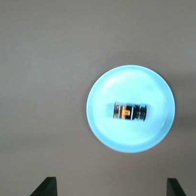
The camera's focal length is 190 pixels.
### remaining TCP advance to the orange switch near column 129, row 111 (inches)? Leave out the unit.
8.5

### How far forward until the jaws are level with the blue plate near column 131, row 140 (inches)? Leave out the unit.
10.0

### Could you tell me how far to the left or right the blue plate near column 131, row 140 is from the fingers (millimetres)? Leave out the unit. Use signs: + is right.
27

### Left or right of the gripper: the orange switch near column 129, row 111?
right

